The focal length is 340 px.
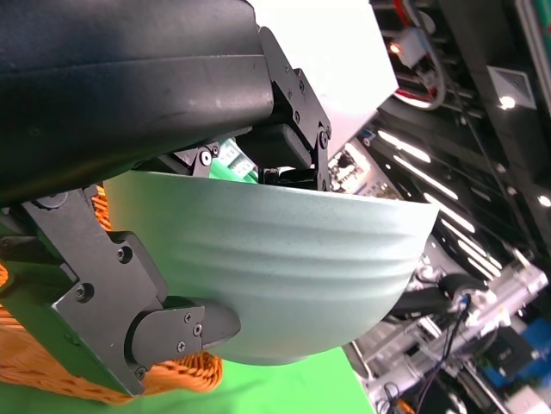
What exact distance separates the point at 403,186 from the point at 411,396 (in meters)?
4.11

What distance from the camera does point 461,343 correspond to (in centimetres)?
225.9

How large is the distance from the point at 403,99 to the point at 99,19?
5.54 metres

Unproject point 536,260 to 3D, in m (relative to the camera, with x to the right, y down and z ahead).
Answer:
(4.021, 0.823, 5.253)

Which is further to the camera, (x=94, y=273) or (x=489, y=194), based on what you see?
(x=489, y=194)

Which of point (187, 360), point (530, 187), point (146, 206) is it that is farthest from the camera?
point (530, 187)

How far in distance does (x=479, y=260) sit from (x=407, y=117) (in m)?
2.67

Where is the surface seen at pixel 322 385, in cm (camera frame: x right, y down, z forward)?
(7.1, 30.4, 57.6)

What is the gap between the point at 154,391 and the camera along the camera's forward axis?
25.7 centimetres

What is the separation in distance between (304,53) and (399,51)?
2727 millimetres

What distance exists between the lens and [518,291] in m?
2.12

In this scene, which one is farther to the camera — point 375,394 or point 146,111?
point 375,394

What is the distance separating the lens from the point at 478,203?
5.62m

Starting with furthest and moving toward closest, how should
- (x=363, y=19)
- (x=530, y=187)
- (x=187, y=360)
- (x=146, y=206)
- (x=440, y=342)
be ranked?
(x=530, y=187) → (x=440, y=342) → (x=363, y=19) → (x=187, y=360) → (x=146, y=206)

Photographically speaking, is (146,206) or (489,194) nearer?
(146,206)

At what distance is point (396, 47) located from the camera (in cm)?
402.8

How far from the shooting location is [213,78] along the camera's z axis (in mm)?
83

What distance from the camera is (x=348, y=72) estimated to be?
205.9cm

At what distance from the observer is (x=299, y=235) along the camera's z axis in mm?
137

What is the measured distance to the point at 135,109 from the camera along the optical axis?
68 mm

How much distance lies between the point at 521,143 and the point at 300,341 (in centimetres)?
454.8

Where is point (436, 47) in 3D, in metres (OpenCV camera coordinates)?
(1.843, -1.909, 3.985)

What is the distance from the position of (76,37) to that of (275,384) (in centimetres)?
49.8
